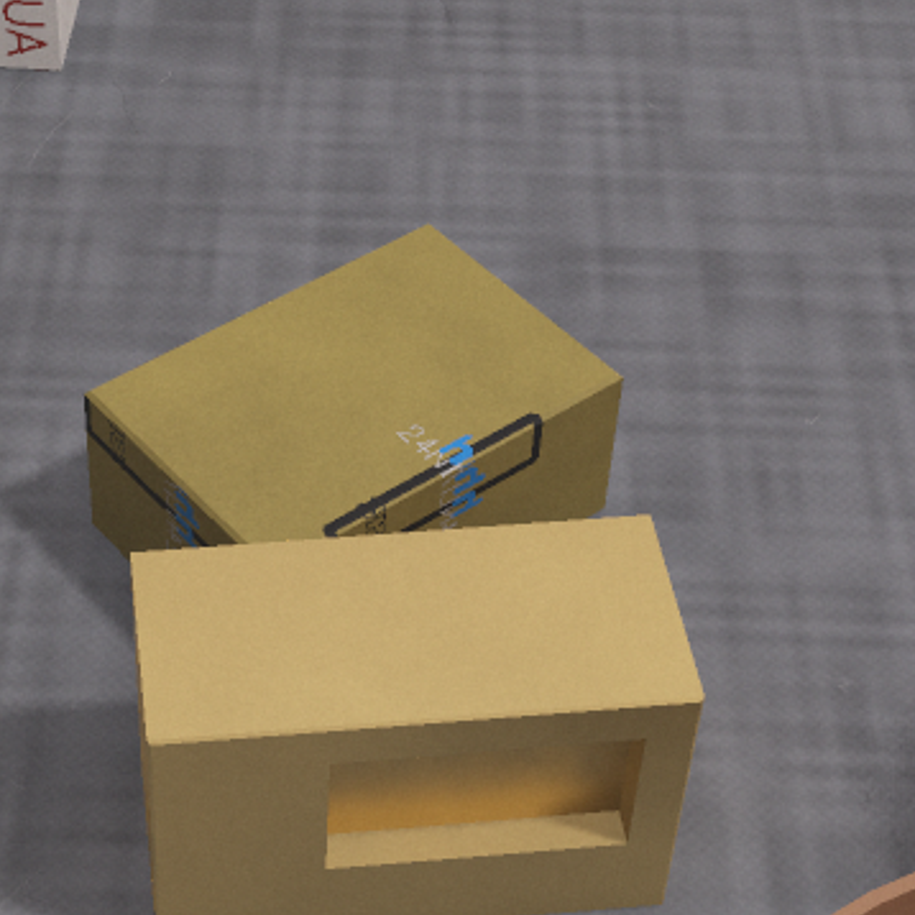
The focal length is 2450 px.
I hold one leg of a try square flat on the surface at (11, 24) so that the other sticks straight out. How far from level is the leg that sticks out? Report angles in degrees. 0
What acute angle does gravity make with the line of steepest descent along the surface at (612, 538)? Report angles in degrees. 90
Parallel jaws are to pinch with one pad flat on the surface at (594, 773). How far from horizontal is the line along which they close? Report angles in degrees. 0
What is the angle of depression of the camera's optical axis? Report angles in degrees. 44
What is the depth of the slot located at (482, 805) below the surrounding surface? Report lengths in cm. 0.6
